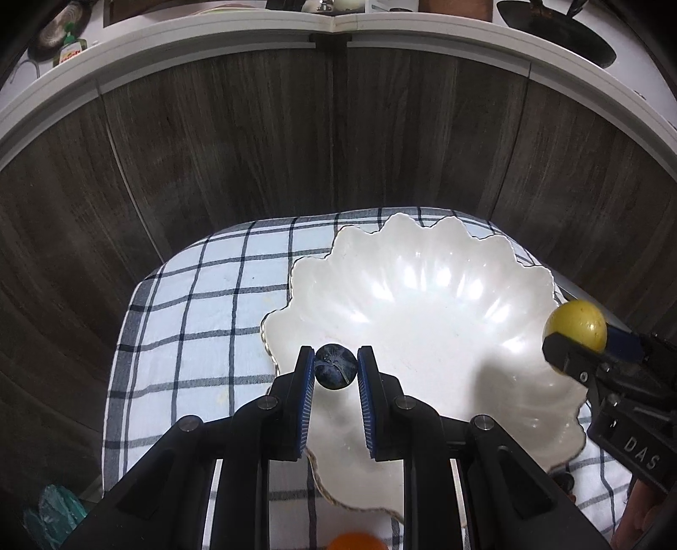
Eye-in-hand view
Is the spot at (217, 202) more than 30cm from where the picture was taken?
Yes.
Could you estimate how far the spot at (260, 295) is from the camera? Answer in centimeters.
27.8cm.
The spot at (479, 226) nearer to the lens than the spot at (207, 391)?
No.
How far apart are the spot at (479, 226) and the spot at (143, 383) in real space, point to point? Answer in centimeters.
49.0cm.
